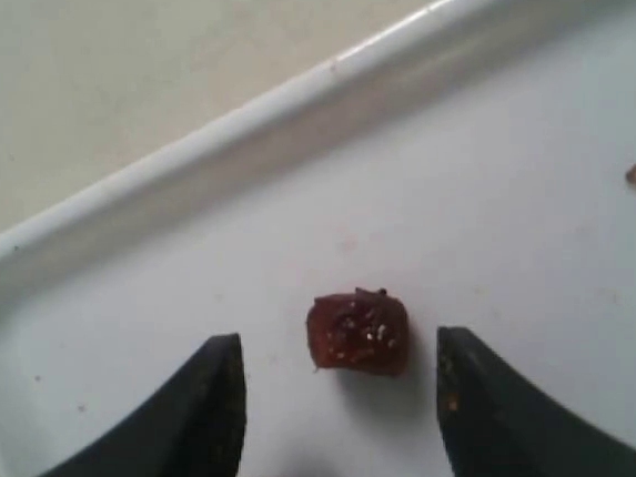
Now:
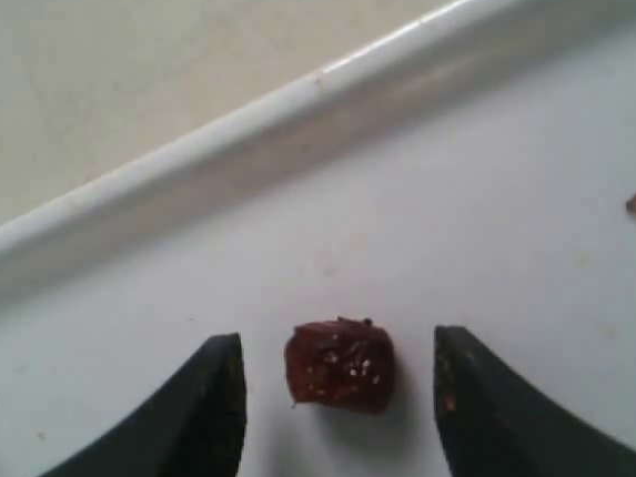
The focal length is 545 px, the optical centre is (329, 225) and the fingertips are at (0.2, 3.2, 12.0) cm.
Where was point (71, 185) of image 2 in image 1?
[105, 173]
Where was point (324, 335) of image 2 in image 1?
[342, 303]
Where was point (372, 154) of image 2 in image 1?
[383, 137]
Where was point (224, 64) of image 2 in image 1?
[245, 57]
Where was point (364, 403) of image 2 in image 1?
[380, 366]
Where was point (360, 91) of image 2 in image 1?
[372, 76]
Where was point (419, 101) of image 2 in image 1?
[427, 84]
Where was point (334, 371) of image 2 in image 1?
[352, 335]
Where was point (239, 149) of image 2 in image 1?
[261, 133]
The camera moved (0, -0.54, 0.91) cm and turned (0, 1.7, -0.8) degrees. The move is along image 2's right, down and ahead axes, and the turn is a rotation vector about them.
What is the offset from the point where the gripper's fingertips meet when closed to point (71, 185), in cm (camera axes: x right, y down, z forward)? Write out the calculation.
Match in image 1: (105, 173)
Lens distortion: small
Corrected for the turn = (105, 173) rotated by (0, -1.7, 0.8) degrees = (87, 169)
Disparity in x = 87 - 71 = 16 px
Pixels from centre = 87 - 329 = -242 px
Depth = (focal length * move right - pixels from centre * move ahead) / disparity = (545 * 0 - (-242) * 0.91) / 16 = (0 - (-220.22)) / 16 = 220.22 / 16 = 13.8 cm
Right of the camera = (x - centre x) * depth / focal length = (71 - 329) * 13.8 / 545 = -6.5 cm
Down from the camera = (y - centre y) * depth / focal length = (185 - 225) * 13.8 / 545 = -1.0 cm
From the fingertips = (right, down, depth) - fingertips = (-6.5, -1.0, 13.8) - (0.2, 3.2, 12.0) = (-6.7, -4.2, 1.8) cm
Would closing now pinch that exact spot? no
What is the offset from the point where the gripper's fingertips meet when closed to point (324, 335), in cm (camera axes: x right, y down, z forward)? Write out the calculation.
Match in image 1: (342, 303)
Lens distortion: small
Corrected for the turn = (342, 303) rotated by (0, -1.7, 0.8) degrees = (325, 303)
Disparity in y = 303 - 335 = -32 px
Pixels from centre = 303 - 225 = 78 px
Depth = (focal length * move down - pixels from centre * move ahead) / disparity = (545 * (-0.54) - 78 * 0.91) / (-32) = (-294.3 - 70.98) / (-32) = -365.28 / (-32) = 11.4 cm
Right of the camera = (x - centre x) * depth / focal length = (324 - 329) * 11.4 / 545 = -0.1 cm
Down from the camera = (y - centre y) * depth / focal length = (335 - 225) * 11.4 / 545 = 2.3 cm
From the fingertips = (right, down, depth) - fingertips = (-0.1, 2.3, 11.4) - (0.2, 3.2, 12.0) = (-0.3, -0.9, -0.6) cm
Would closing now pinch that exact spot? maybe
